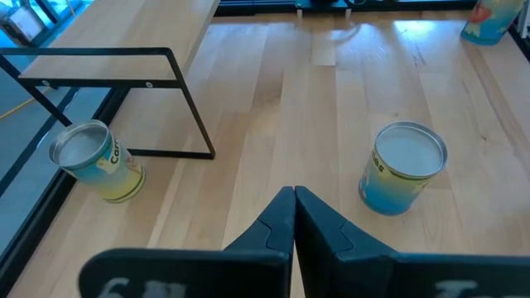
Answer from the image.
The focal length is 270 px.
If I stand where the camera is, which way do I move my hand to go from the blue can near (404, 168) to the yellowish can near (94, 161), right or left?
left
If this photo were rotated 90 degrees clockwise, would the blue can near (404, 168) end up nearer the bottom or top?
bottom
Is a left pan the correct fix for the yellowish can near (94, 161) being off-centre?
yes
